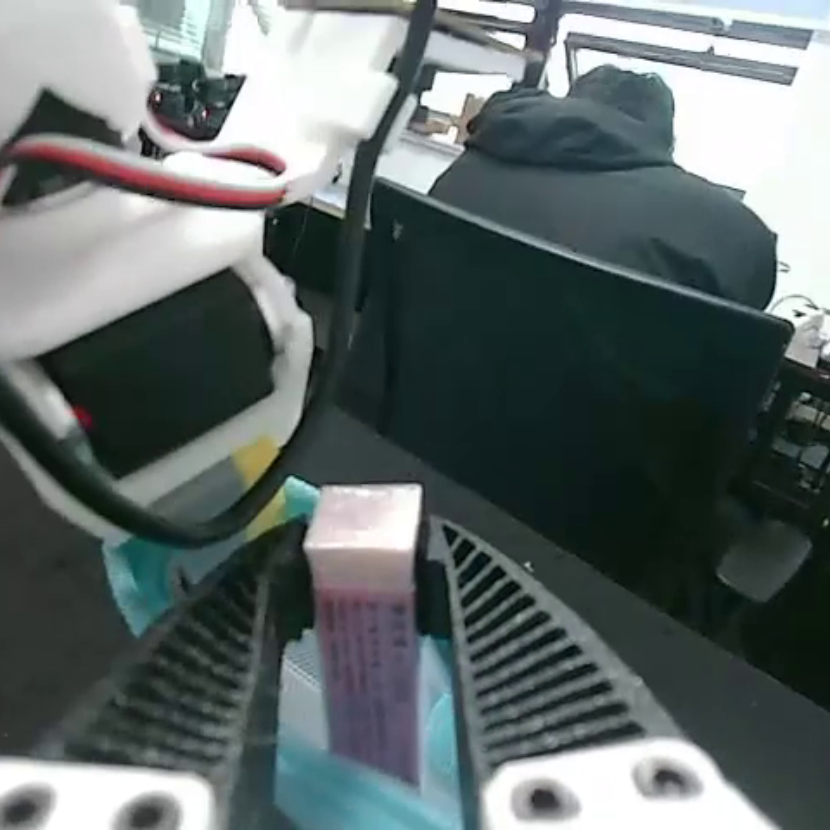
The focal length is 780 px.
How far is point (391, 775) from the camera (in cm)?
13.9
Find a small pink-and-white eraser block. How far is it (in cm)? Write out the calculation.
Position in the image: (365, 651)
Endpoints: (316, 633), (418, 634)
Apparent size = √((418 − 316)² + (634 − 633)²) = 102 px
True size ≈ 1.6 cm
Depth = focal length × true size / apparent size = 780 × 1.6 / 102 = 12.2 cm
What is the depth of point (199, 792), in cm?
7.3
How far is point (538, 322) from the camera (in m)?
0.738
